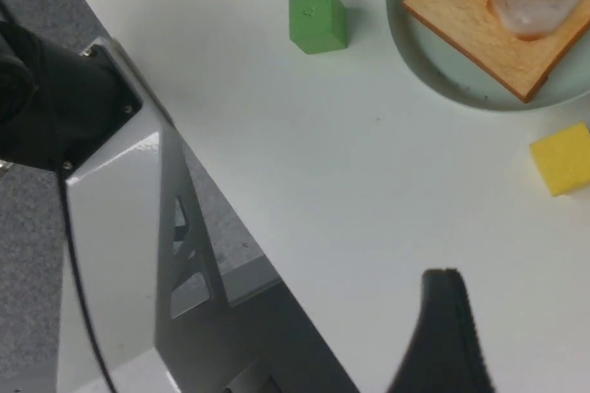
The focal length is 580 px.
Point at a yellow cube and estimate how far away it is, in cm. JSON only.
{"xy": [566, 155], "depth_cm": 35.5}
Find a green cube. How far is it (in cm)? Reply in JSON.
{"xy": [318, 36], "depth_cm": 43.1}
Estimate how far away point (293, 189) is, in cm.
45.1
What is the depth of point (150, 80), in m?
0.51
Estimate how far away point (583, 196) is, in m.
0.38
